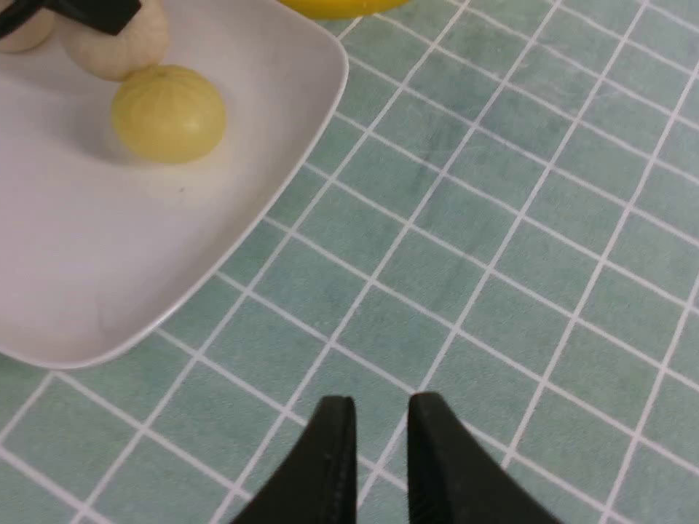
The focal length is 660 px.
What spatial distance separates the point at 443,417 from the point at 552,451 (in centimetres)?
21.9

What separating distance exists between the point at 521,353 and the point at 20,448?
0.765ft

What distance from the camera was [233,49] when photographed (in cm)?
39.2

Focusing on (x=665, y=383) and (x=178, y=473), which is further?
(x=665, y=383)

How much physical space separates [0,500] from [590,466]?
0.26 meters

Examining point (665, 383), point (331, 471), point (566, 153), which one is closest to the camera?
point (331, 471)

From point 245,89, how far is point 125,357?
166mm

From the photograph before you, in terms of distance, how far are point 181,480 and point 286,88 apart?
0.22 m

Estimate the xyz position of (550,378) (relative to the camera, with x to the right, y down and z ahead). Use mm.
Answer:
(96, 56, 316)

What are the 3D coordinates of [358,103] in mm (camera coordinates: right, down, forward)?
(5, -92, 386)

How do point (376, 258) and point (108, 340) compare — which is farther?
point (376, 258)

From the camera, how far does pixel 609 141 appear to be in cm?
38.4

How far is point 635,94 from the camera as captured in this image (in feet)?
1.32

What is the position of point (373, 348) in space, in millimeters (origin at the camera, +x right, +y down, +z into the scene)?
(12, 42, 318)

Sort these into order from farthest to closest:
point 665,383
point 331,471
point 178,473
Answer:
1. point 665,383
2. point 178,473
3. point 331,471

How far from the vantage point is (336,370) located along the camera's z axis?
12.29 inches

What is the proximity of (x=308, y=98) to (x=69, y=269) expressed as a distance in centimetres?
15.4

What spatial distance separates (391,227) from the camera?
1.148 ft

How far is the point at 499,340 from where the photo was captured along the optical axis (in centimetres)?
32.3

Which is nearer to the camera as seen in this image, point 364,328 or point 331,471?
point 331,471

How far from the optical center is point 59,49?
380 millimetres

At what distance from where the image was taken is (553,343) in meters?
0.32

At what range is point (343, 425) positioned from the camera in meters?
0.10
